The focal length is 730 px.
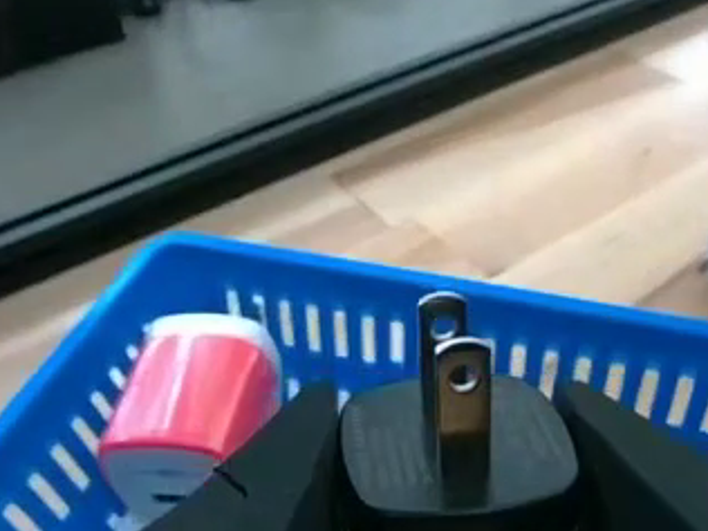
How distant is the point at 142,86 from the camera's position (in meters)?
2.309

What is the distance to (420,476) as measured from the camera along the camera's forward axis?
8.3 centimetres

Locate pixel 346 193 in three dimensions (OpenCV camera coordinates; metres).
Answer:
(-0.003, -0.028, 0.289)

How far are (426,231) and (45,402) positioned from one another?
15.2 cm

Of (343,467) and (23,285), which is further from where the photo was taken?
(23,285)

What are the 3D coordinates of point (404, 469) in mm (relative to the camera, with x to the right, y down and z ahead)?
(6, 24, 84)

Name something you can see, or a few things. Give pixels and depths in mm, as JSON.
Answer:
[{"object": "dark plug adapter", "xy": [455, 460], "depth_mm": 84}]

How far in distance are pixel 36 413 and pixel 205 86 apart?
88.08 inches

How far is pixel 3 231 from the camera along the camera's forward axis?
10.27 inches

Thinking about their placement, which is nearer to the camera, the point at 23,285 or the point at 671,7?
the point at 23,285

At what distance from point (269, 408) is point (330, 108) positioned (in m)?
0.176

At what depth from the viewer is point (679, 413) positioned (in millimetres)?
157

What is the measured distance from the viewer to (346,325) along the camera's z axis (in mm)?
172

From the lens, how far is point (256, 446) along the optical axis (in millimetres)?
81

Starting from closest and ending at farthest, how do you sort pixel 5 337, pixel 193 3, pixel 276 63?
pixel 5 337
pixel 276 63
pixel 193 3

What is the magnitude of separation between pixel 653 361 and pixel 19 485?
0.130 meters

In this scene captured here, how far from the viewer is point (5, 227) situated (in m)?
0.262

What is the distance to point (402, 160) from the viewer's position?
30.2cm
